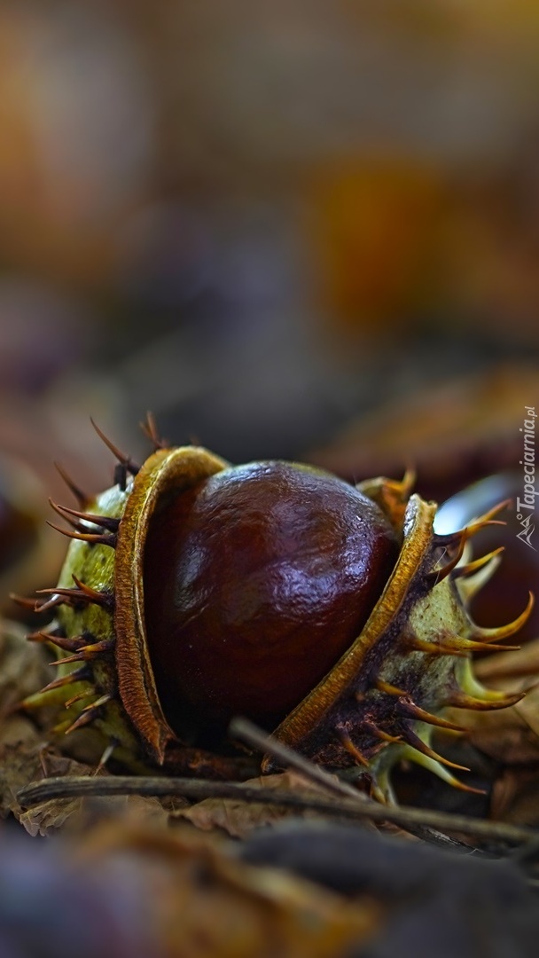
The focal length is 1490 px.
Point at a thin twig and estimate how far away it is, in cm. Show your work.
Position in the image: (290, 757)
Edges: (230, 723), (363, 800)
Size in pixels = √((363 - 230)² + (800 - 723)²) = 154 px
Physical size ≈ 1.6 cm
Depth = focal length × physical size / size in pixels = 1490 × 1.6 / 154 = 15.5 cm
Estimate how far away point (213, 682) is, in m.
0.187
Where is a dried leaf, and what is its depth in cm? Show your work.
Position in the image: (250, 812)
Edges: (177, 817), (323, 789)
Size in pixels = √((323 - 177)² + (817 - 789)²) = 149 px
Physical size ≈ 1.7 cm
Depth = focal length × physical size / size in pixels = 1490 × 1.7 / 149 = 17.0 cm
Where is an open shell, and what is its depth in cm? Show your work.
Position in the image: (354, 689)
Edges: (39, 608), (518, 696)
Size in pixels = √((518 - 39)² + (696 - 608)²) = 487 px
Physical size ≈ 6.3 cm
Depth = focal length × physical size / size in pixels = 1490 × 6.3 / 487 = 19.3 cm
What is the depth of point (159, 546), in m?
0.195
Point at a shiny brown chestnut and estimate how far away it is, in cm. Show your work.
Position in the image: (259, 590)
Edges: (168, 720), (335, 477)
Size in pixels = √((335 - 168)² + (720 - 477)²) = 295 px
Physical size ≈ 3.7 cm
Depth = focal length × physical size / size in pixels = 1490 × 3.7 / 295 = 18.7 cm
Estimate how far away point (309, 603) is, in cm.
18.5
